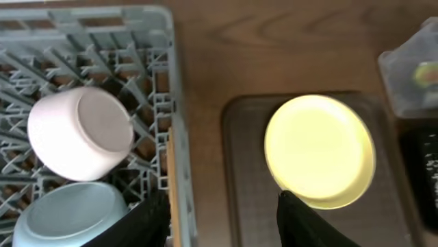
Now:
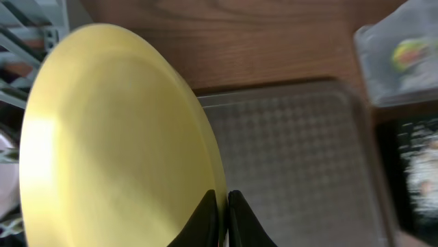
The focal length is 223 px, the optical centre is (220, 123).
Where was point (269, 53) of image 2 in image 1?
[303, 71]
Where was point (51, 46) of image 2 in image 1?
[150, 61]
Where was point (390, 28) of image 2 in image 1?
[409, 52]
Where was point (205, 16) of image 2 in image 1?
[254, 43]
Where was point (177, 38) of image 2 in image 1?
[232, 58]
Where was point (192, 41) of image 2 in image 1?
[243, 61]
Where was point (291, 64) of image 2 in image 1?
[321, 80]
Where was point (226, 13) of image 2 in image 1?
[270, 41]
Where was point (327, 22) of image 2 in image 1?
[353, 48]
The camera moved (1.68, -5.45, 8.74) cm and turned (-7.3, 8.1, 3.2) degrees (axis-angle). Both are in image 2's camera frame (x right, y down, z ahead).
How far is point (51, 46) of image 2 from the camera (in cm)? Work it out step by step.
Same point in image 1: (150, 61)
Lens distortion: small
With the camera's turn undone = (150, 61) rotated by (7.3, -8.1, -3.2) degrees = (105, 30)
Shift in x = 105 - 51 = 54 px
Pixels from centre = 105 - 220 = -115 px
Depth = (focal length * move right - pixels from centre * move ahead) / shift = (223 * 1.68 - (-115) * 8.74) / 54 = (374.64 - (-1005.1)) / 54 = 1379.74 / 54 = 25.6 cm
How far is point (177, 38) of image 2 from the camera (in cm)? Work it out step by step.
Same point in image 1: (232, 58)
Lens distortion: small
With the camera's turn undone = (232, 58) rotated by (7.3, -8.1, -3.2) degrees = (196, 26)
Shift in x = 196 - 177 = 19 px
Pixels from centre = 196 - 220 = -24 px
Depth = (focal length * move right - pixels from centre * move ahead) / shift = (223 * 1.68 - (-24) * 8.74) / 19 = (374.64 - (-209.76)) / 19 = 584.4 / 19 = 30.8 cm
